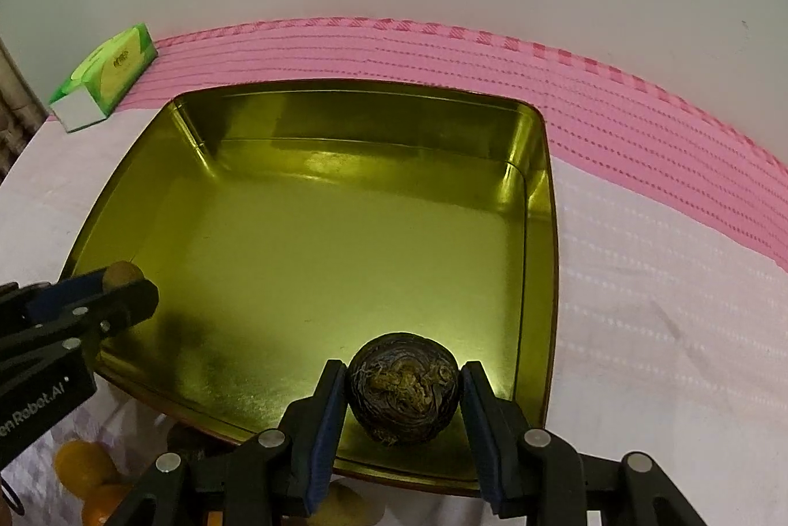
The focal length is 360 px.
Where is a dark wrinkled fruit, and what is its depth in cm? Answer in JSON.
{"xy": [403, 379], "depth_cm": 10.5}
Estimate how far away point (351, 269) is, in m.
0.18
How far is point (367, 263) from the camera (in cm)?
17.9
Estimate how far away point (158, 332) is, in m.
0.17
